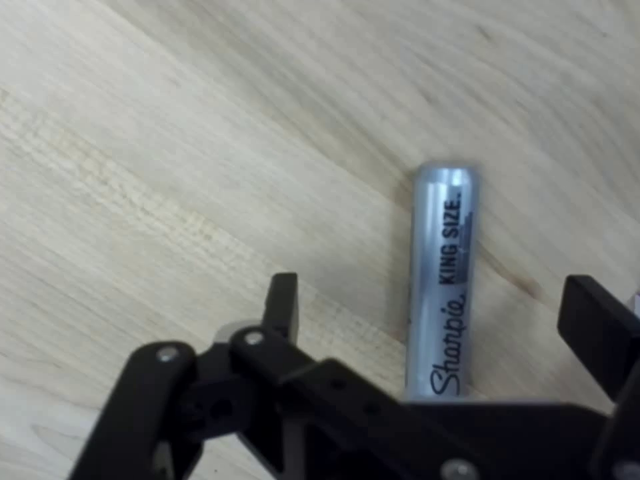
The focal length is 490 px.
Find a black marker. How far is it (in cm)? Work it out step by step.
Pixel: (443, 287)
Opposite edges: (410, 280), (472, 283)
Apparent span = √((472 - 410)² + (283 - 280)²) = 62 px
Real span ≈ 2.0 cm
Depth = focal length · real span / apparent span = 490 · 2.0 / 62 = 15.8 cm
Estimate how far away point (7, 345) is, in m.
0.187
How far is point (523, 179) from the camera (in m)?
0.167
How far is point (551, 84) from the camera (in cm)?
15.8
